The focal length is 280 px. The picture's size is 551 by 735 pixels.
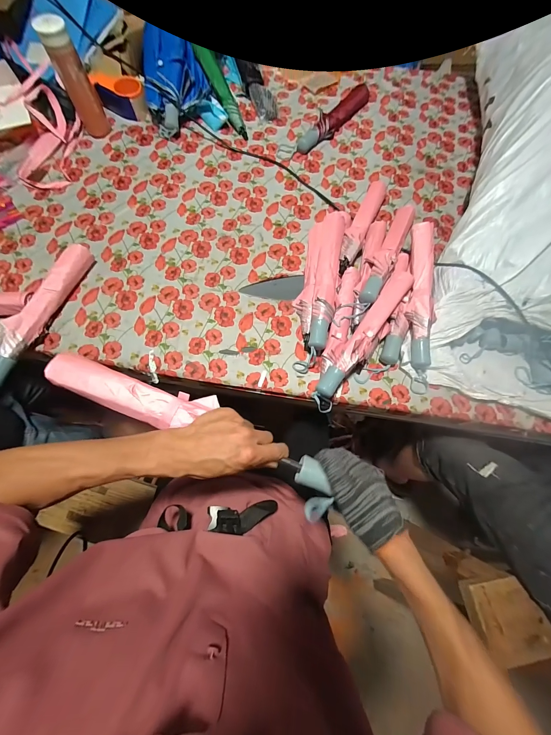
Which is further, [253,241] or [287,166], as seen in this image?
[287,166]

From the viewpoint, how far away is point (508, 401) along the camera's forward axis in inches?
23.99

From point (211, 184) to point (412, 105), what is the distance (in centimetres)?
76.8

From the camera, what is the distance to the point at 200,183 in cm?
80.7

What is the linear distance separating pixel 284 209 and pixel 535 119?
0.596 m

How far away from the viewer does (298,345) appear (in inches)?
25.30

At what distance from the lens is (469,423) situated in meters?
0.612

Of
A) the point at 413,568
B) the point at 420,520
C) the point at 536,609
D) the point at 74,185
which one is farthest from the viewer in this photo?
the point at 420,520

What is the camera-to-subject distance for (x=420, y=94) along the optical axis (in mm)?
980

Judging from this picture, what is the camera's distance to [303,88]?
964 mm

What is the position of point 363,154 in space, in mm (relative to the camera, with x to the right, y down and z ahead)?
(274, -669, 880)

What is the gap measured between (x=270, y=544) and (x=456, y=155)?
3.936 feet

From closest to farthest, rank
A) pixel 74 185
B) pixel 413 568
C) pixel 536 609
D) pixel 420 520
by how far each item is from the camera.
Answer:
1. pixel 413 568
2. pixel 536 609
3. pixel 74 185
4. pixel 420 520

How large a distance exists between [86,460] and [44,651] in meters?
0.160

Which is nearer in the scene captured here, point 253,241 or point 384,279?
point 384,279

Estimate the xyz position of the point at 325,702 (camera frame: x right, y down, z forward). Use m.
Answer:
(0.041, 0.278, 0.235)

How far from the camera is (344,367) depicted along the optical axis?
1.857 ft

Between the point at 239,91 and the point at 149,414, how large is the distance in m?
1.153

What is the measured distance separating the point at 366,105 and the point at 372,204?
47.4cm

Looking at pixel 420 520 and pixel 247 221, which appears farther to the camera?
pixel 420 520

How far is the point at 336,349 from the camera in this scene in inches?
23.73

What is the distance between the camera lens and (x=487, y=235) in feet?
2.107

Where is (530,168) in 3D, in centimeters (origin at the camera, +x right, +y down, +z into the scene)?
(56.1, -44.0, 62.0)
